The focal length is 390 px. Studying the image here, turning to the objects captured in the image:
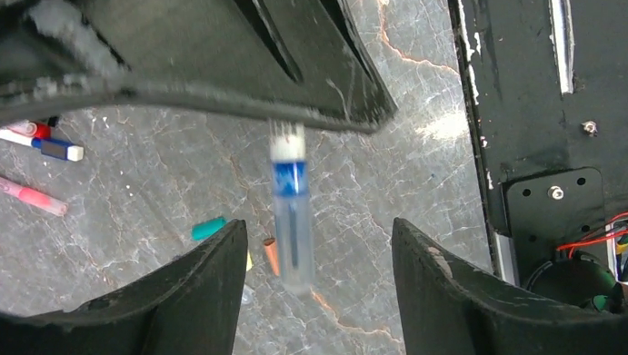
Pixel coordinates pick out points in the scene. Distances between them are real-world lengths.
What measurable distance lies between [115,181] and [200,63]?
0.294 metres

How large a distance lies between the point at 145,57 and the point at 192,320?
0.192ft

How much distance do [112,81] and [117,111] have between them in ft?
0.917

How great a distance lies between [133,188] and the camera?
1.141ft

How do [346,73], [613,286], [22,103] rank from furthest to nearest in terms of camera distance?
[613,286], [346,73], [22,103]

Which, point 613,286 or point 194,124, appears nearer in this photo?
point 613,286

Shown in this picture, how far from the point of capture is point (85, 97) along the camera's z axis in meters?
0.080

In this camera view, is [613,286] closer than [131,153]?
Yes

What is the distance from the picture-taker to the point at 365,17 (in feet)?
0.936

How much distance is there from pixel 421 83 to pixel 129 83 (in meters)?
0.248

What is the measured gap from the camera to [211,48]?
3.79 inches

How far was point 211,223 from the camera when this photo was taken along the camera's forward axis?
1.131 ft

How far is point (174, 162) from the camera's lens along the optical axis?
1.102 ft

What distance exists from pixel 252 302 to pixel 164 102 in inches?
12.11

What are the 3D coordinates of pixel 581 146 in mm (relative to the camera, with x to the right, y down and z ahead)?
(201, -23, 289)

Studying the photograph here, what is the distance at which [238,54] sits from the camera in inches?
3.94

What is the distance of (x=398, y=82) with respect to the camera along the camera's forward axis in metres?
0.296

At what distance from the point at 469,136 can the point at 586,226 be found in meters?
0.119

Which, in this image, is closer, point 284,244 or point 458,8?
point 284,244

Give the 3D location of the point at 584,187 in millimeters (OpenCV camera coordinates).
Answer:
(208, 8, 295)

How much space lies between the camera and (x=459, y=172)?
31.0 cm

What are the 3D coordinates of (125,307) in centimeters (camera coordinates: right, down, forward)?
(-3.4, 2.4, 7.2)

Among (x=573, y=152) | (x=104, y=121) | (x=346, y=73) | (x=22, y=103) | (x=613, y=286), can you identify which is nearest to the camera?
(x=22, y=103)
